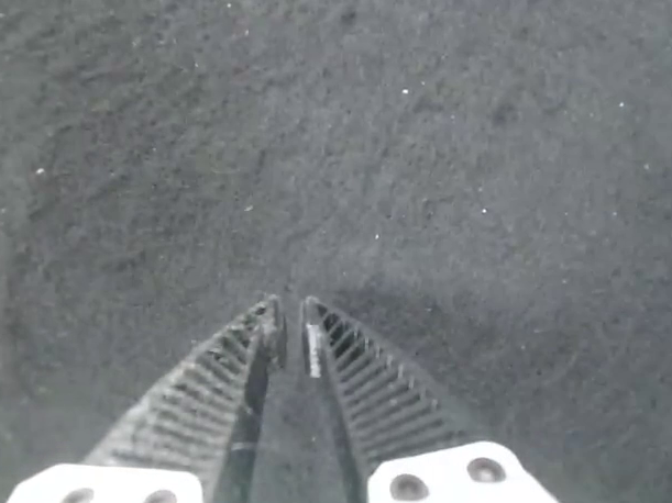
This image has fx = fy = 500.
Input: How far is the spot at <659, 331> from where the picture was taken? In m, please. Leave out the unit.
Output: 0.138
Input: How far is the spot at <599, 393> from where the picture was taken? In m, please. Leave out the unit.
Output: 0.138
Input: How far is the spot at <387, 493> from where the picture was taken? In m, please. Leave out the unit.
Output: 0.073
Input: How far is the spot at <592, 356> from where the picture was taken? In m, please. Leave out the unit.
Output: 0.138
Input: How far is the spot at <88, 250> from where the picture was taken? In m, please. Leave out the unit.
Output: 0.142
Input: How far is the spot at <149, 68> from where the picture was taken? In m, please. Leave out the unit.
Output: 0.140
